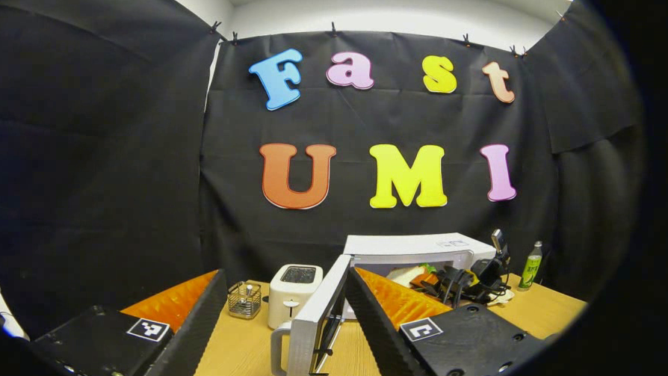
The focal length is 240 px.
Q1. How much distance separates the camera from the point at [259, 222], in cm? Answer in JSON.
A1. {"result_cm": 93.2}

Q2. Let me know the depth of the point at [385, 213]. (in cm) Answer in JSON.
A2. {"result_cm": 95.9}

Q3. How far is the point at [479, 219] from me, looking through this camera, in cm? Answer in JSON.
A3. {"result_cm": 92.3}

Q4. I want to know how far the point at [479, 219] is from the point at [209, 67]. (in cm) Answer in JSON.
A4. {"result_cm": 149.2}

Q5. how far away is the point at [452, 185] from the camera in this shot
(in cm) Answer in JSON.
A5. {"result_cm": 95.4}

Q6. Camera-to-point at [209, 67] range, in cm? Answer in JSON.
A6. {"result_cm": 90.5}

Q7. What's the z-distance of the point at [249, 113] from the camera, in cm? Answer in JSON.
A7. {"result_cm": 97.9}

